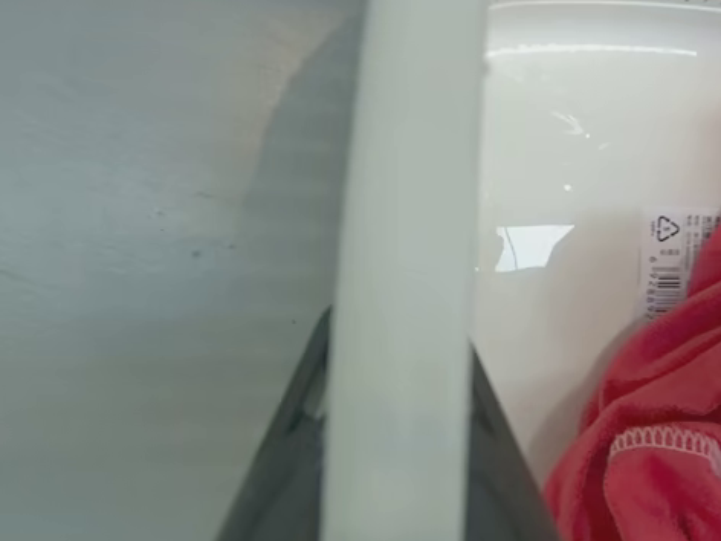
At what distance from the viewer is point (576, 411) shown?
0.209 metres

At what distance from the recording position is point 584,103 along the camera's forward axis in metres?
0.216

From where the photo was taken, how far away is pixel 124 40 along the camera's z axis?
0.681 ft

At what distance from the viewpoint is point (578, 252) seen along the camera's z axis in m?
0.213

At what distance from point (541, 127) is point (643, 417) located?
0.280 ft

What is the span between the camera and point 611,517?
17.8cm

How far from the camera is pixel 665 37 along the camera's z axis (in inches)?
8.52

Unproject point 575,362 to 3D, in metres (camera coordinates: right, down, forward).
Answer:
(0.061, 0.027, 0.210)

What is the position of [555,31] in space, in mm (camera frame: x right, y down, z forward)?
(55, -67, 212)

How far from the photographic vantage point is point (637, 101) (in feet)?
0.711

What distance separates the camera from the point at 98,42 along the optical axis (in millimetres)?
207

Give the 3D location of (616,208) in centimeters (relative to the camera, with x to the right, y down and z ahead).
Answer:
(7.4, -1.8, 21.4)

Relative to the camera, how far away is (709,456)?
16.8cm
